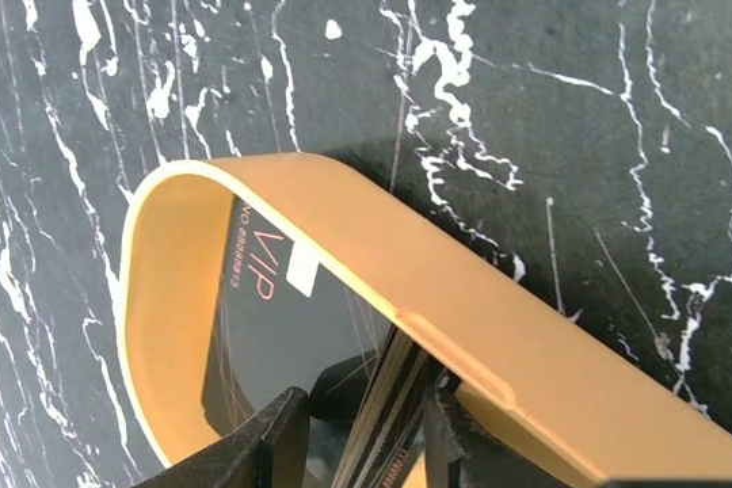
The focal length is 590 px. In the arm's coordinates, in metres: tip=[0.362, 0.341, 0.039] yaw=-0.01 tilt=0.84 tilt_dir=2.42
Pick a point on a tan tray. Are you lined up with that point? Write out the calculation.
Tan tray: at (559, 396)
Going straight down, the gripper lands at: (363, 400)
Offset right in the image: about 0.057 m
Offset up in the image: about 0.025 m
Image right, in the arm's axes = (cos(yaw), sin(yaw)) = (cos(-0.01), sin(-0.01)) = (1.000, -0.010)
Image up, in the arm's axes = (-sin(yaw), cos(yaw)) = (0.010, 1.000)
Move = offset right * image right + offset up * image up = 0.057 * (1.000, -0.010) + 0.025 * (0.010, 1.000) = (0.057, 0.024) m
Target = tip + move = (0.362, 0.341) + (0.057, 0.024) = (0.419, 0.365) m
Distance to move = sqrt(0.057^2 + 0.024^2) = 0.062 m
Lined up (within 0.02 m)? 0.062 >= 0.02, so no
